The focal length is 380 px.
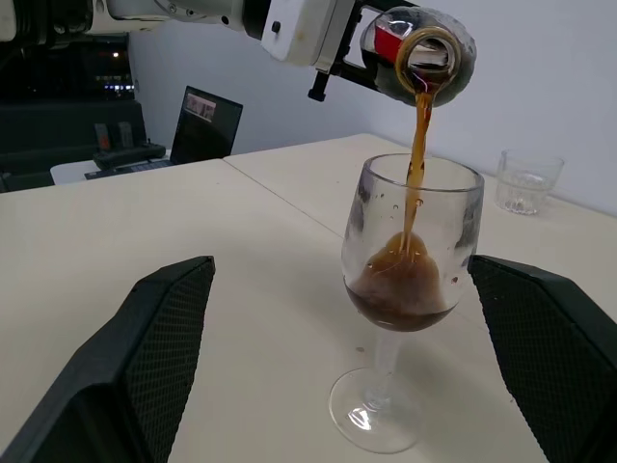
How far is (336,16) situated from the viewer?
0.172 m

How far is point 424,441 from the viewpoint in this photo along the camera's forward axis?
25.6 cm

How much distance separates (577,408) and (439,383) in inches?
10.06

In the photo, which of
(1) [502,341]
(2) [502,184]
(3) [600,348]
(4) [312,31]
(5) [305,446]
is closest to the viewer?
(3) [600,348]

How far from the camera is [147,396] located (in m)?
0.064

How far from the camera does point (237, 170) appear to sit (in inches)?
27.96

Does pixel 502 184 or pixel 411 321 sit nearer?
pixel 411 321

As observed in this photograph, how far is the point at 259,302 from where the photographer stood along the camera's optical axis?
375mm

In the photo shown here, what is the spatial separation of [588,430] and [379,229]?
13.7cm

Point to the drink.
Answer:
(416, 145)

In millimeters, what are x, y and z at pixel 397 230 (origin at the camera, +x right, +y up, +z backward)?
(47, 2, -189)

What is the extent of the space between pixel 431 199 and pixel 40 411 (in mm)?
165

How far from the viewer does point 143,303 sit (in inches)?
2.76

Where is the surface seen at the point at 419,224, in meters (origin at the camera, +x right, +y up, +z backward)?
(0.056, 0.005, -0.185)

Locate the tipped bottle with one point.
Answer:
(424, 53)

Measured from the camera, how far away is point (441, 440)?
0.258 metres

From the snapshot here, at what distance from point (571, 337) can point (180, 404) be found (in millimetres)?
75

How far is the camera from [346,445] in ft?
0.821

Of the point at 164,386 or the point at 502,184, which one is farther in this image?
the point at 502,184
